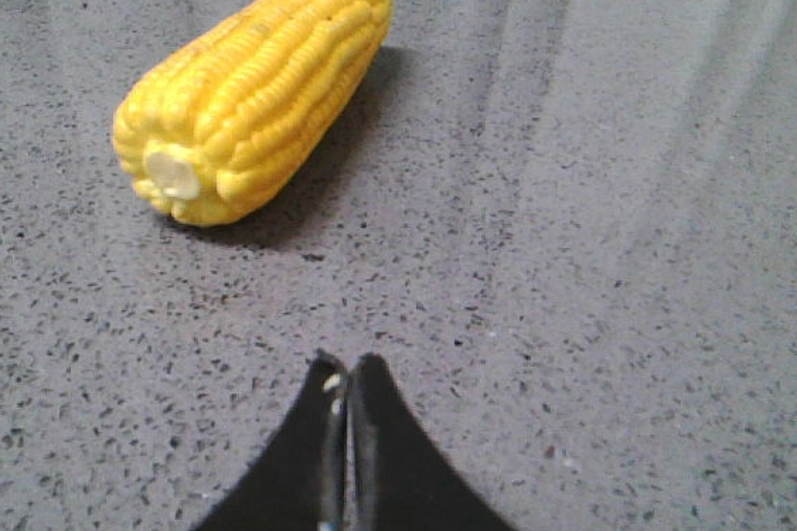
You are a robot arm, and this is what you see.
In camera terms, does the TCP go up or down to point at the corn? up
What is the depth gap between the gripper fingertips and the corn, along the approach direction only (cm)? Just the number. 8.2
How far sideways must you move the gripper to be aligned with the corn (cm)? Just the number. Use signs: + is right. -3.5
